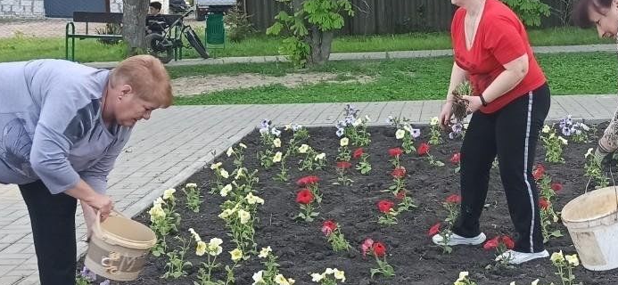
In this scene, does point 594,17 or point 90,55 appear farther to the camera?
point 90,55

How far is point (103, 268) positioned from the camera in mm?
5103

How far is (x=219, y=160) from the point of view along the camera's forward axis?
373 inches

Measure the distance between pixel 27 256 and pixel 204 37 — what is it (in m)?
20.6

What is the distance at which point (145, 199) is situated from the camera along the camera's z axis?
7.94m

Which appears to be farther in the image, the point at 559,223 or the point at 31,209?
the point at 559,223

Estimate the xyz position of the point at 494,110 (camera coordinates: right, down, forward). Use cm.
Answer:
(97, -17, 592)

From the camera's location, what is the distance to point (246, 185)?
7988 mm

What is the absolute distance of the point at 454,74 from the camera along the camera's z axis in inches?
248

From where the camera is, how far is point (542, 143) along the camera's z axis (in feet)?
30.8

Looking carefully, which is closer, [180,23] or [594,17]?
[594,17]

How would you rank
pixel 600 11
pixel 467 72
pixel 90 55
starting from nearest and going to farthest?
pixel 600 11, pixel 467 72, pixel 90 55

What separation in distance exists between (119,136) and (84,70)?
30 cm

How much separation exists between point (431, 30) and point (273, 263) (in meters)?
21.3

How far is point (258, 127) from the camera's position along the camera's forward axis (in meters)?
11.0

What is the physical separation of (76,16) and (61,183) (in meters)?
19.0

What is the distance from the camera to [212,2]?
3543 cm

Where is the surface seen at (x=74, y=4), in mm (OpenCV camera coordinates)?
(-8053, -4809, 41027)

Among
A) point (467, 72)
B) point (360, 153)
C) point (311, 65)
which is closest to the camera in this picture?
point (467, 72)

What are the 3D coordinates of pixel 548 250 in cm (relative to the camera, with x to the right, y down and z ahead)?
(132, 60, 623)

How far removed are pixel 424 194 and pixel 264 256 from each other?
2317 mm

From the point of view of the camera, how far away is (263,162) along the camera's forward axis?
9.05 metres

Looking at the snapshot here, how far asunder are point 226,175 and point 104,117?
3539 mm
